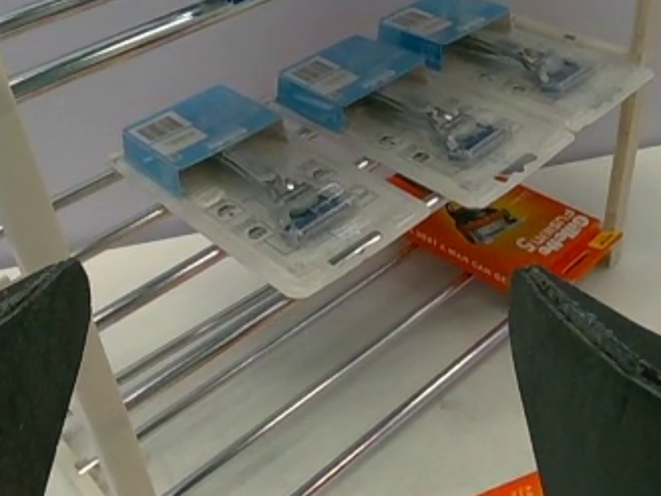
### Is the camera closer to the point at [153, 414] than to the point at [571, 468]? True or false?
false

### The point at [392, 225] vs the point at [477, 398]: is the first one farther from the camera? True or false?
false

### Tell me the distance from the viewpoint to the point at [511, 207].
66.3 cm

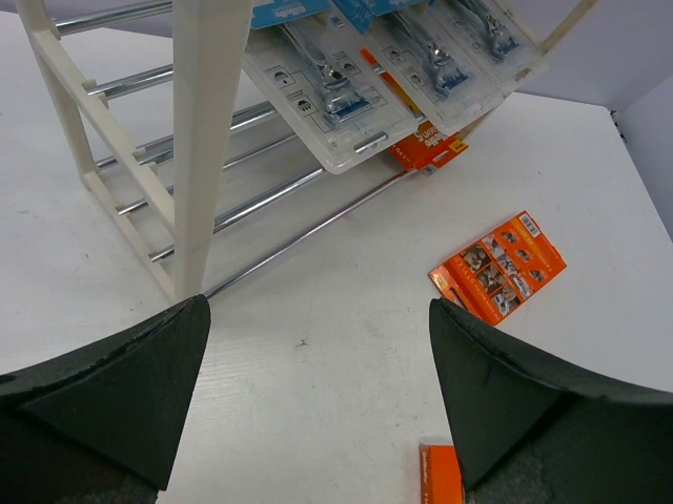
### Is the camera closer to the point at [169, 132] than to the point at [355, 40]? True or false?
false

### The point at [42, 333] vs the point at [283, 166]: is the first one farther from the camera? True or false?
false

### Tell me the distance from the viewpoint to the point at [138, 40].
51.0 cm

